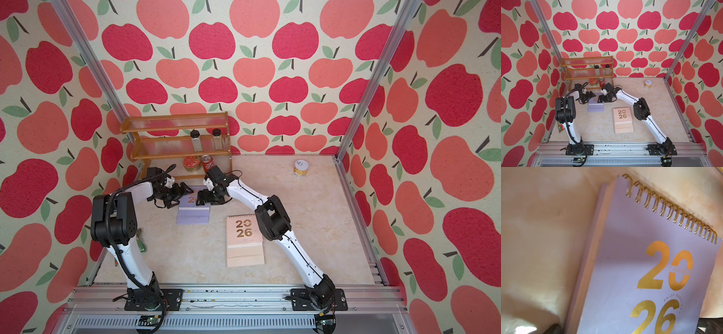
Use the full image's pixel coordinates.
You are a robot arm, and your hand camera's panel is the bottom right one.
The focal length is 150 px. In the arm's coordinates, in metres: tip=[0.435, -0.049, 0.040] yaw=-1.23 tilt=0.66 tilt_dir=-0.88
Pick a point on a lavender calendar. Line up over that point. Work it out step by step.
Lavender calendar: at (642, 290)
Going straight down, the gripper lands at: (613, 309)
Offset right in the picture ≈ 0.028 m
Offset up in the picture ≈ 0.006 m
Picture right, in the arm's axes = (cos(yaw), sin(yaw)) = (cos(-1.23), sin(-1.23)) = (0.334, -0.942)
Picture up, in the arm's axes = (-sin(yaw), cos(yaw)) = (0.942, 0.334)
Move = offset right * picture right + offset up * picture up = 0.028 * (0.334, -0.942) + 0.006 * (0.942, 0.334) = (0.015, -0.024) m
Goal = tip + move = (0.435, -0.049) + (0.015, -0.024) = (0.450, -0.073) m
Distance to move = sqrt(0.015^2 + (-0.024)^2) = 0.028 m
Lined up before moving (within 0.02 m)? 0.028 >= 0.02, so no
